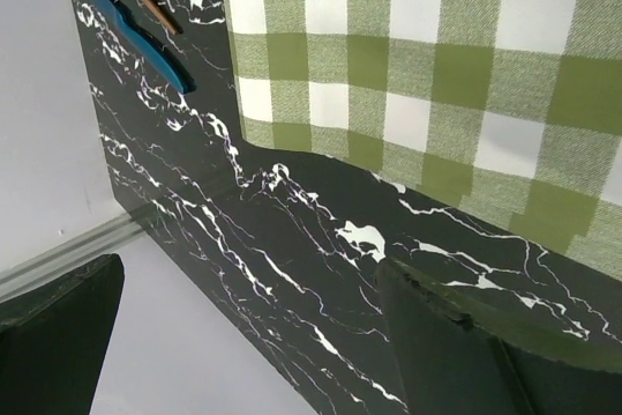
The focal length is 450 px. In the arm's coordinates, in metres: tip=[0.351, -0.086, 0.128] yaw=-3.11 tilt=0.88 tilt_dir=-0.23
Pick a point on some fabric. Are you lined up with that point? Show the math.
Fabric: pixel (446, 61)
Spot straight below the gripper: (442, 153)
Error right in the picture ≈ -0.009 m
Error up in the picture ≈ 0.041 m
Picture right, in the arm's axes = (cos(yaw), sin(yaw)) = (cos(-3.11), sin(-3.11)) = (-1.000, -0.032)
Picture up, in the arm's axes = (-sin(yaw), cos(yaw)) = (0.032, -1.000)
Move = error right · picture right + error up · picture up = -0.009 · (-1.000, -0.032) + 0.041 · (0.032, -1.000) = (0.010, -0.041) m
Goal = tip + move = (0.351, -0.086) + (0.010, -0.041) = (0.361, -0.127) m
Length of the move = √(0.010² + (-0.041)²) = 0.042 m
Lined up (within 0.02 m)? 0.042 ≥ 0.02, so no
